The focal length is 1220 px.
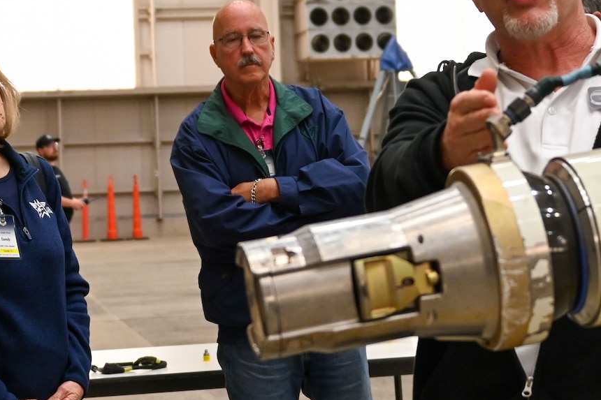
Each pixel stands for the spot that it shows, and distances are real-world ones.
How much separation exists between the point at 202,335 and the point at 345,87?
1068cm

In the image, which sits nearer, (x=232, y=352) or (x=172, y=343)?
(x=232, y=352)

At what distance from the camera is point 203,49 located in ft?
62.8

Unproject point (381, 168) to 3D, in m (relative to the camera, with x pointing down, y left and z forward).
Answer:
(-0.05, -0.12, 1.78)

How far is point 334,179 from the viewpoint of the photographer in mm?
3548

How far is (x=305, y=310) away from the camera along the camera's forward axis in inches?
39.9

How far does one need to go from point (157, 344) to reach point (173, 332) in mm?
505

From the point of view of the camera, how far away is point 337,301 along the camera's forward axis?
1024mm

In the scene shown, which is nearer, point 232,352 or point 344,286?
point 344,286

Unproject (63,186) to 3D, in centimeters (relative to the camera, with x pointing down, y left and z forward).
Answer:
(-14, 246, 1272)

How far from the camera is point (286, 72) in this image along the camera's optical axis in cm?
1926

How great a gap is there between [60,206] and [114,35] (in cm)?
1619

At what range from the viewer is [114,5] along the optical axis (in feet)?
61.7

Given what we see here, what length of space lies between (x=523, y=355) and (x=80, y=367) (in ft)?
4.88

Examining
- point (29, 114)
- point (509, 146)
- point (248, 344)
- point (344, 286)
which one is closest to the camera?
point (344, 286)

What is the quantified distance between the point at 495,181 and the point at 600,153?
0.12 meters

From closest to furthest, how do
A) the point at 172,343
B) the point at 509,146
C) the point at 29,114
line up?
the point at 509,146 → the point at 172,343 → the point at 29,114

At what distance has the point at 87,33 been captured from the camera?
61.7 feet

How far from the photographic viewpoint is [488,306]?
3.46ft

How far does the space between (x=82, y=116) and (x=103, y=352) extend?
15142mm

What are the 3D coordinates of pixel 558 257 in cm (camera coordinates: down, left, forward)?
(5, -22, 107)

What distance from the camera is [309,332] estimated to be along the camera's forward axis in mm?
1021

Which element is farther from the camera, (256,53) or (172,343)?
(172,343)
